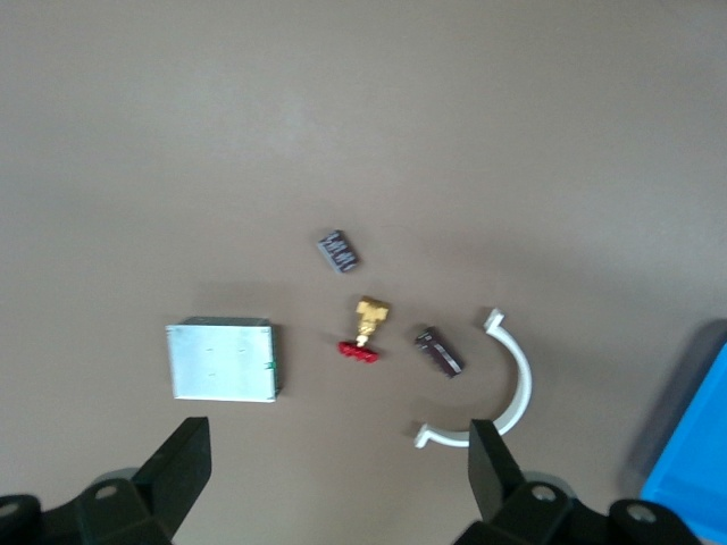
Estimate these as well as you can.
From the look of it, the spot at pixel (609, 516) is 99 millimetres from the camera.
From the look of it, the spot at pixel (678, 483) is 554 millimetres from the camera.
From the look of it, the spot at pixel (262, 390) is 545 millimetres from the camera.
From the look of it, the spot at pixel (125, 343) is 592 millimetres from the camera.
From the look of it, the spot at pixel (149, 199) is 551 millimetres from the camera.
